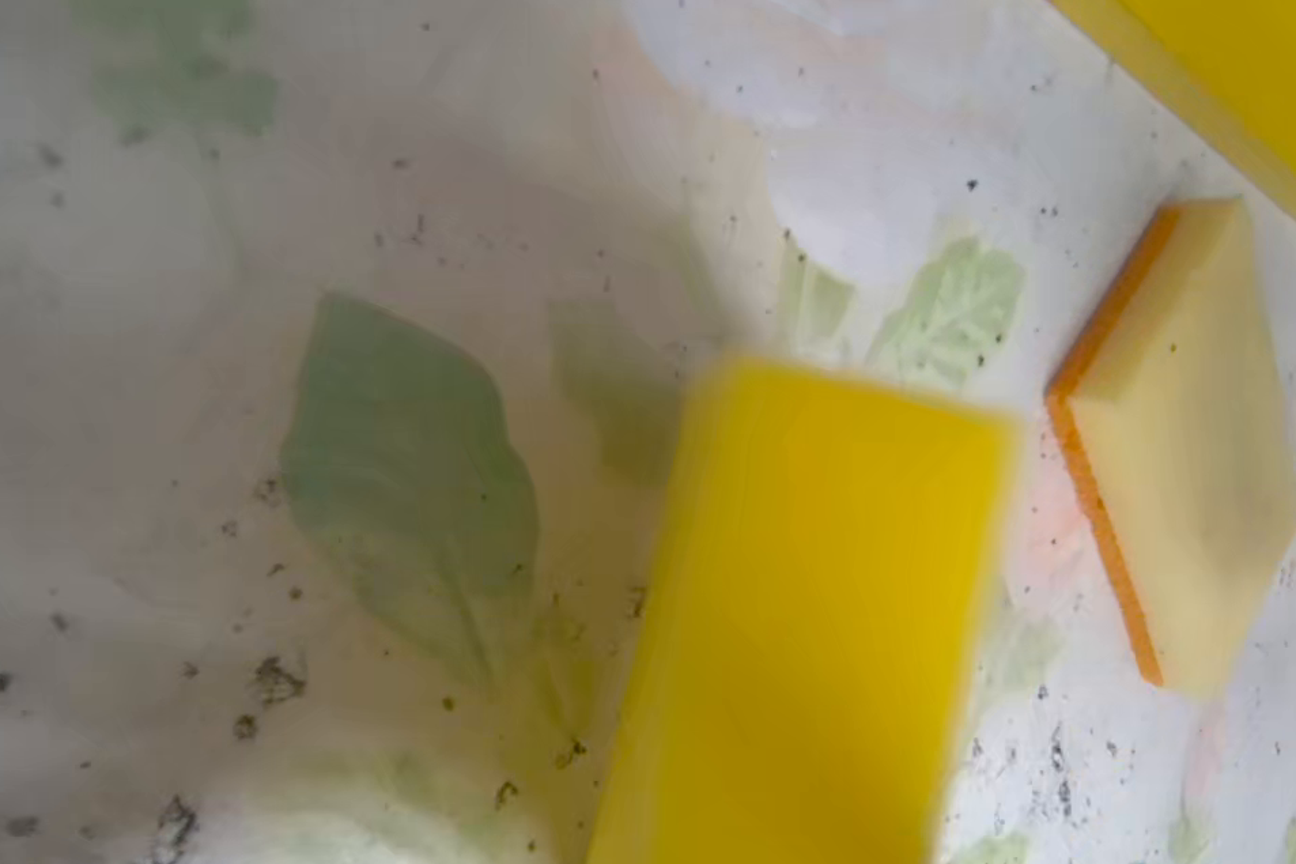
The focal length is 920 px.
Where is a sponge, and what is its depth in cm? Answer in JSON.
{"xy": [1168, 384], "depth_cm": 22.0}
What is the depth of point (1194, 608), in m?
0.26
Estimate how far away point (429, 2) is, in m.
0.11
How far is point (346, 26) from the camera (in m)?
0.10
